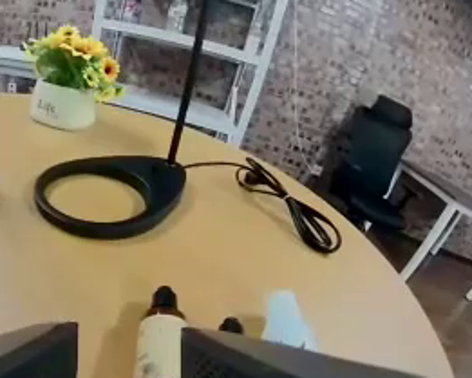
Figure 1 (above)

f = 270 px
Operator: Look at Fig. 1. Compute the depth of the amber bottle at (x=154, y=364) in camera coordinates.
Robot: About 12.5cm from the camera.
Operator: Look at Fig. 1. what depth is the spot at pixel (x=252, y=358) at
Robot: 7.6cm from the camera.
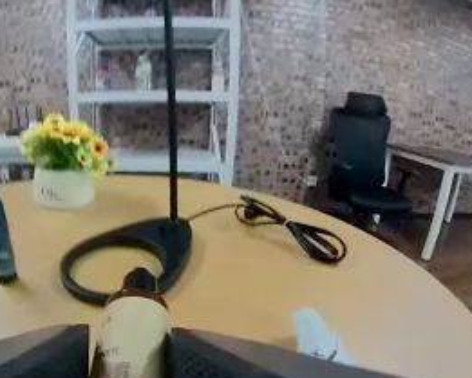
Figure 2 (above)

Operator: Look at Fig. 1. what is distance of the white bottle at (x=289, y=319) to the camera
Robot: Roughly 19.3cm from the viewpoint.
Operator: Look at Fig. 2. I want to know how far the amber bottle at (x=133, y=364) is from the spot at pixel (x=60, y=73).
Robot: Around 251.7cm, point to point.
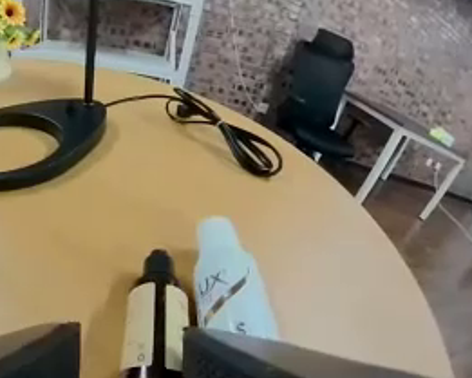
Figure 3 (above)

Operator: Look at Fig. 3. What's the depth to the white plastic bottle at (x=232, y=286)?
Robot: It's 13.5cm away.
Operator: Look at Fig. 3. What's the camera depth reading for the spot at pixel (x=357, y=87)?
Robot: Depth: 267.3cm.
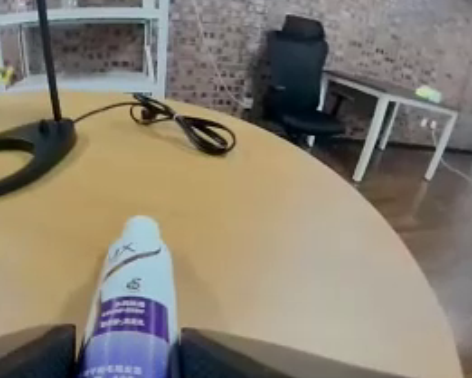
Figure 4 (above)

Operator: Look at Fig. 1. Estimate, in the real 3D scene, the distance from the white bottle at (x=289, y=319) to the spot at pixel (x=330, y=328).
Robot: The distance is about 8.4cm.
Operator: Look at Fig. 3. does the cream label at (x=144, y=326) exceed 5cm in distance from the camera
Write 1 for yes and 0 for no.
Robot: 1
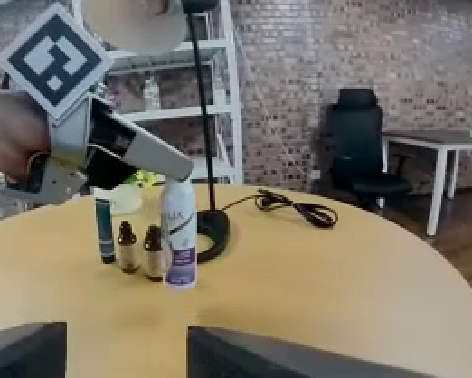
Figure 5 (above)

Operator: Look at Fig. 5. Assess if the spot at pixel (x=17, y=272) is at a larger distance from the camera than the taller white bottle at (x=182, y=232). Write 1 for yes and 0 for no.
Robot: 1
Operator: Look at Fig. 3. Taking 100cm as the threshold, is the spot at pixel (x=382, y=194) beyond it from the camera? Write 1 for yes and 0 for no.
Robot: 1
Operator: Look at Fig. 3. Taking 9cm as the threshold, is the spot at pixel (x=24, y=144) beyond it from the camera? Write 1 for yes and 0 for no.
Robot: 1
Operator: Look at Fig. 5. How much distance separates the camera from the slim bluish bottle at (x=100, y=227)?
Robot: Its depth is about 39.4cm.
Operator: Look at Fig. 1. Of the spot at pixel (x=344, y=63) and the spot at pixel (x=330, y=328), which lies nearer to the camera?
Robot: The spot at pixel (x=330, y=328) is closer to the camera.
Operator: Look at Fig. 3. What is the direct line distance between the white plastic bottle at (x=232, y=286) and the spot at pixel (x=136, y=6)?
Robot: My estimate is 220.8cm.
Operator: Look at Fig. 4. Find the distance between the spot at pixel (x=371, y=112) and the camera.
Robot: I'd say 312.1cm.
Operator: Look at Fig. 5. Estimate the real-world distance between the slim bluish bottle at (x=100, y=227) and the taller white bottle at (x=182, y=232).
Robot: Estimated: 20.2cm.
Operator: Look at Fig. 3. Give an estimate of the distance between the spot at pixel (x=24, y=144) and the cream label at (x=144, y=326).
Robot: Close to 22.6cm.
